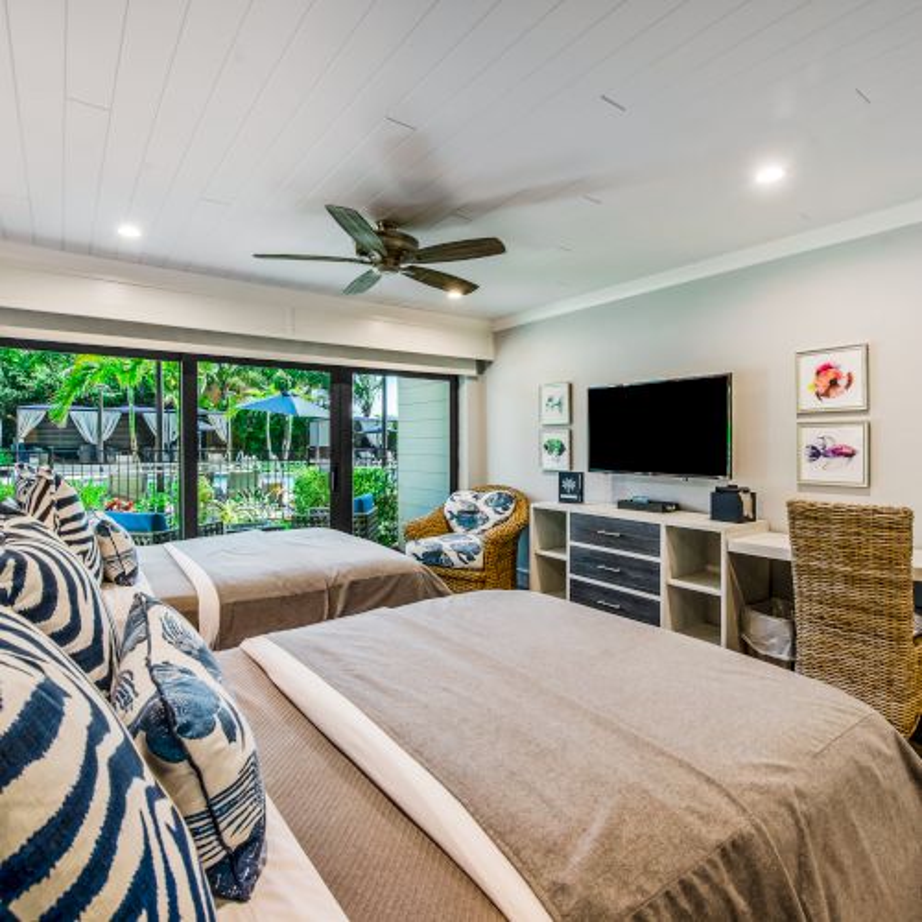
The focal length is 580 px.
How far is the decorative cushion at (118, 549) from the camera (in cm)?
235.2
